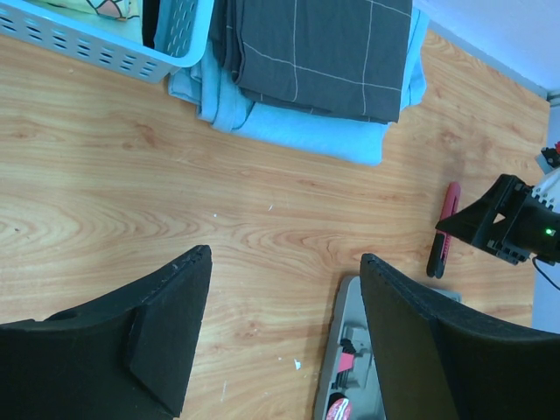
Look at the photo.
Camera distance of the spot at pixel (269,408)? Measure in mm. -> It's roughly 388 millimeters from the lens.
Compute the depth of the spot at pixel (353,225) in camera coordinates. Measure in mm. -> About 446 millimeters from the camera.
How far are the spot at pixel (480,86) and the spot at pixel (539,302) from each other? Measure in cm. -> 52.3 centimeters
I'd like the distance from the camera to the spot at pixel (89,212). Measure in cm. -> Approximately 28.6 centimeters.
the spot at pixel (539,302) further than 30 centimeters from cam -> Yep
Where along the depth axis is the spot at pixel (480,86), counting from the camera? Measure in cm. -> About 59.5 centimeters.
